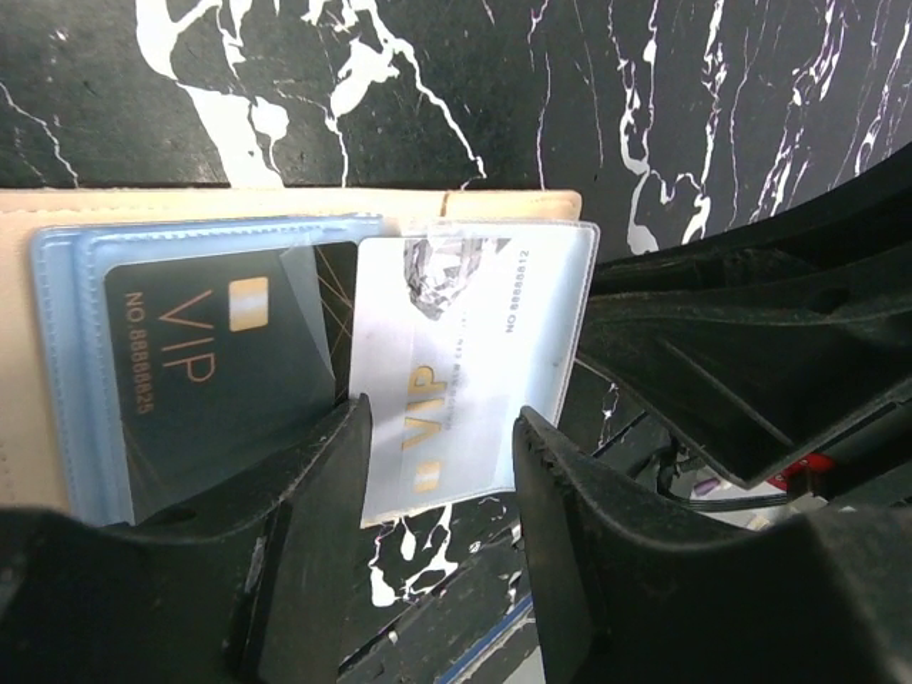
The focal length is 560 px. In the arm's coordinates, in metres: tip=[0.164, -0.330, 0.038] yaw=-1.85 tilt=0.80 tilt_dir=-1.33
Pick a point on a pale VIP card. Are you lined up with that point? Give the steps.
Pale VIP card: pixel (460, 342)
Where the gripper would land if lowered vertically: (410, 397)
Gap right in the picture ≈ 0.017 m
Gap up in the picture ≈ 0.013 m
Picture right, in the arm's axes = (cos(yaw), sin(yaw)) = (cos(-1.85), sin(-1.85)) = (-0.276, -0.961)
Picture up, in the arm's axes = (-sin(yaw), cos(yaw)) = (0.961, -0.276)
Move = gap right * picture right + gap up * picture up = 0.017 * (-0.276, -0.961) + 0.013 * (0.961, -0.276) = (0.008, -0.020) m
New position = tip + move = (0.164, -0.330) + (0.008, -0.020) = (0.172, -0.350) m
Length of the move = sqrt(0.008^2 + (-0.020)^2) = 0.022 m
Lined up (within 0.02 m)? 0.022 >= 0.02, so no
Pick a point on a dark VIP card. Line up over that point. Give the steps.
Dark VIP card: pixel (232, 342)
Where the gripper would land if lowered vertically: (410, 397)
Gap right in the picture ≈ -0.045 m
Gap up in the picture ≈ 0.033 m
Picture right, in the arm's axes = (cos(yaw), sin(yaw)) = (cos(-1.85), sin(-1.85)) = (-0.276, -0.961)
Picture up, in the arm's axes = (-sin(yaw), cos(yaw)) = (0.961, -0.276)
Move = gap right * picture right + gap up * picture up = -0.045 * (-0.276, -0.961) + 0.033 * (0.961, -0.276) = (0.044, 0.034) m
New position = tip + move = (0.164, -0.330) + (0.044, 0.034) = (0.208, -0.296) m
Length of the move = sqrt(0.044^2 + 0.034^2) = 0.056 m
Lined up to begin with (within 0.02 m)? 0.056 >= 0.02, so no
